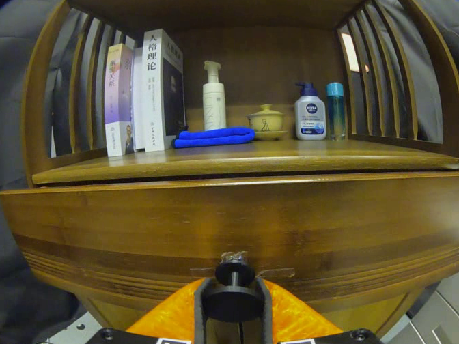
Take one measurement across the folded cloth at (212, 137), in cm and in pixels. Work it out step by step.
Actual span ≈ 13.4 cm
Edges: (174, 140), (255, 134)
Apparent span = √((255 − 174)² + (140 − 134)²) = 81 px
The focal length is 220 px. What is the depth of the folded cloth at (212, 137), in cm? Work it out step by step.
Depth = focal length × actual span ÷ apparent span = 220 × 13.4 ÷ 81 = 36.4 cm
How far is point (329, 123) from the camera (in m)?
0.417
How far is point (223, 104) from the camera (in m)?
0.400
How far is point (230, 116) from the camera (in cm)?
49.6
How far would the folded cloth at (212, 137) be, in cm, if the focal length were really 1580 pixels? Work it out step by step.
Depth = focal length × actual span ÷ apparent span = 1580 × 13.4 ÷ 81 = 261.4 cm
